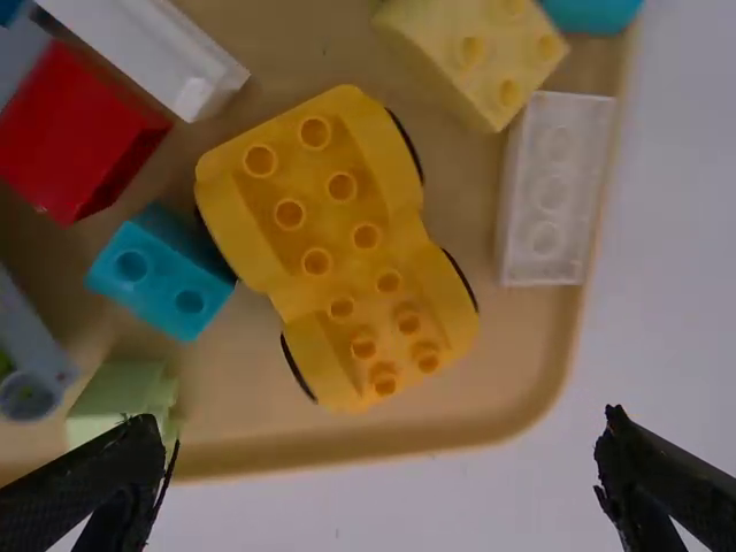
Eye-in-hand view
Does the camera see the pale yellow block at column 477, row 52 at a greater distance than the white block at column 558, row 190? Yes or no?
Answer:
No
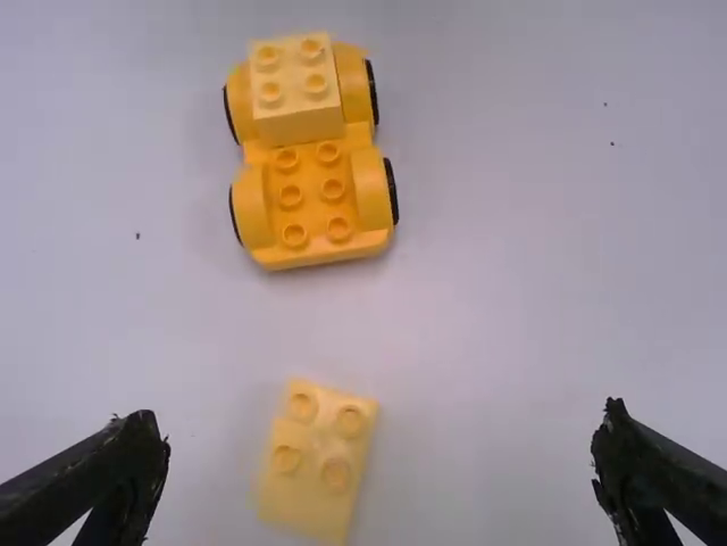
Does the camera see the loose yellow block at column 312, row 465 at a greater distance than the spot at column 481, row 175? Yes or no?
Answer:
No
